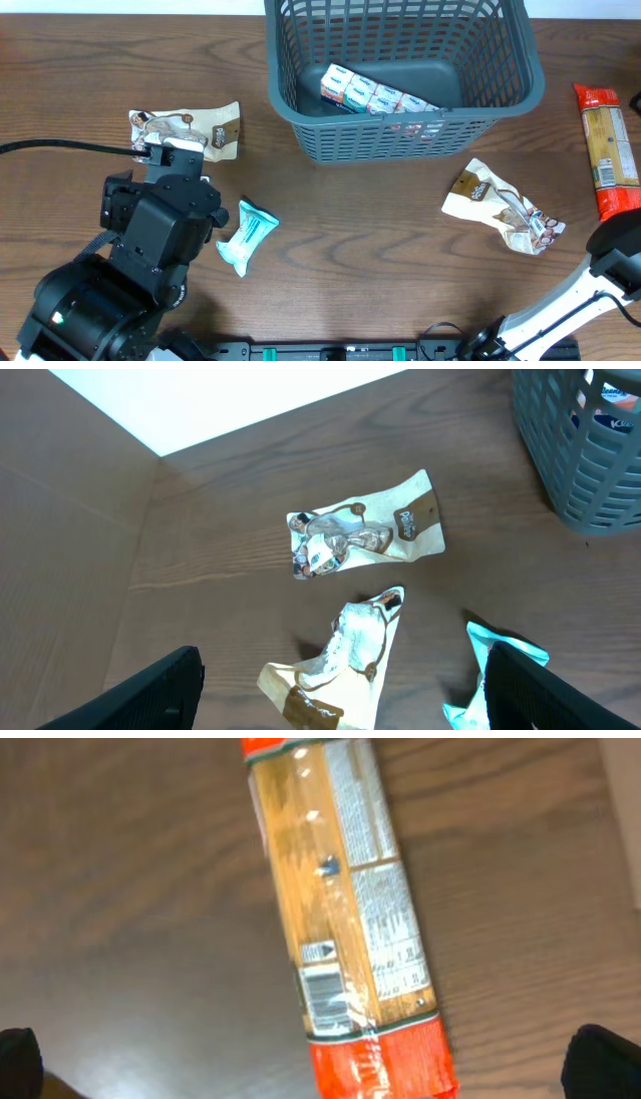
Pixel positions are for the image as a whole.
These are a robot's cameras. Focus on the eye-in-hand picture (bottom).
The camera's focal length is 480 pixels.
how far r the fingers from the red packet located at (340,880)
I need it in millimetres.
202
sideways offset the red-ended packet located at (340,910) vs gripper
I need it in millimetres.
right: 20
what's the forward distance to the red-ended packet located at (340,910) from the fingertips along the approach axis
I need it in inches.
7.5
